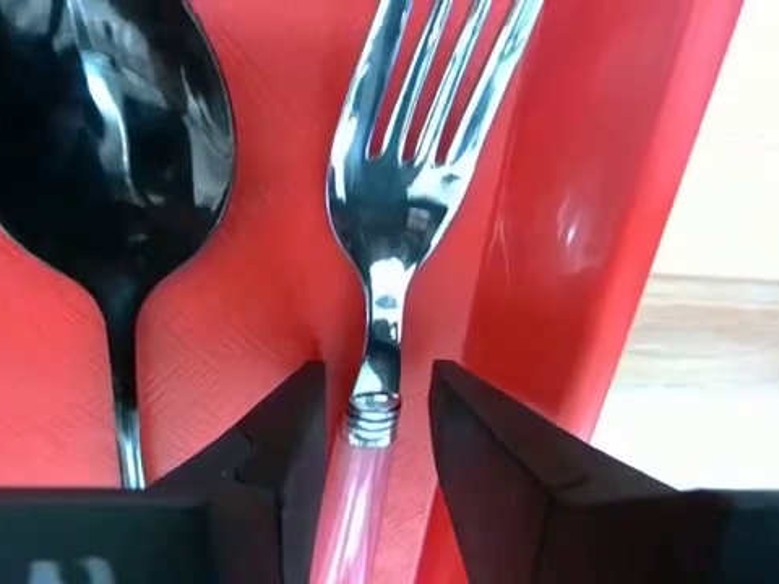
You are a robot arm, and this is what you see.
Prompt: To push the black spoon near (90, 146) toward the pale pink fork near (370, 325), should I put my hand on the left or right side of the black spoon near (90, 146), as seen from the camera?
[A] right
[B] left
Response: B

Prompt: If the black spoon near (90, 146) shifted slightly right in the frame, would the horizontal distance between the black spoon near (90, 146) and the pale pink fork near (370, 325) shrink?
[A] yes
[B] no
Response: A

